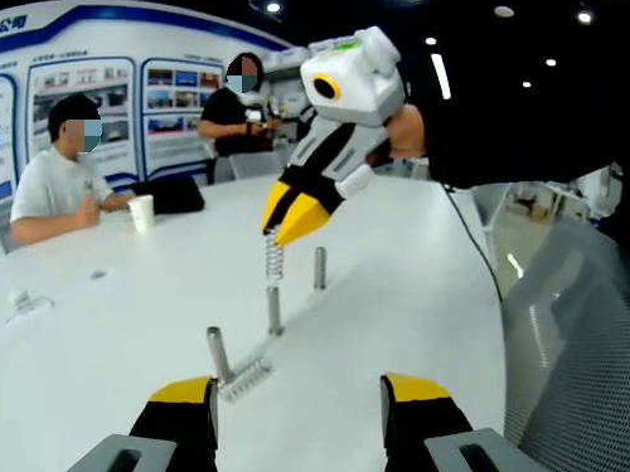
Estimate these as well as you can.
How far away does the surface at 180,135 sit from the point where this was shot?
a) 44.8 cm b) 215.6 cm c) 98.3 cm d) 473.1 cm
b
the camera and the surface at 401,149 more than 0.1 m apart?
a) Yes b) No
a
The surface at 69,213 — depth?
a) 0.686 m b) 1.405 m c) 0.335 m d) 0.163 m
a
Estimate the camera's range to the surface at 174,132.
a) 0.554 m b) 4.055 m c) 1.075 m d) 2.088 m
d
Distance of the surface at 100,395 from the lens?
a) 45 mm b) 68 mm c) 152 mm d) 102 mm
c
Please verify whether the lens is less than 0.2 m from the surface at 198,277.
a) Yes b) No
b
